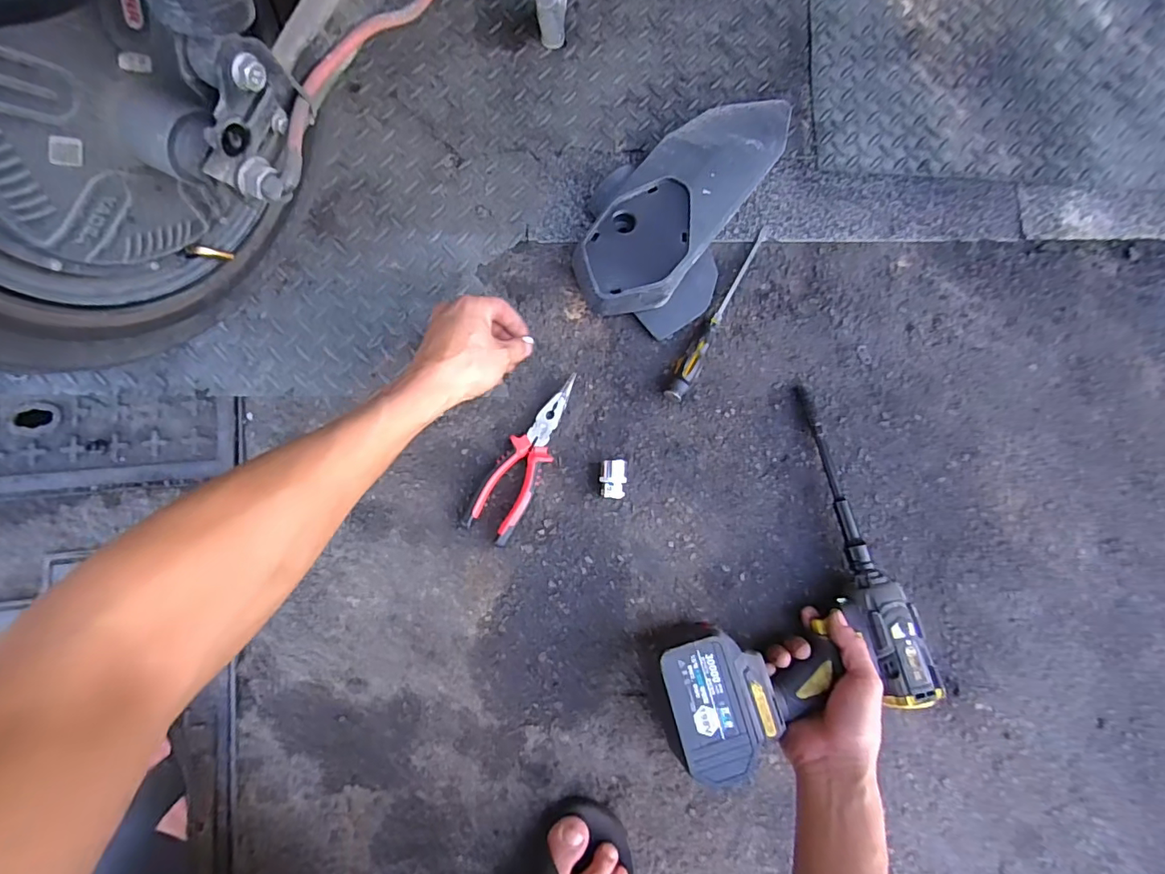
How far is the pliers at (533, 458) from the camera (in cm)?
55.3
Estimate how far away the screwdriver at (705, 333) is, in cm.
57.4
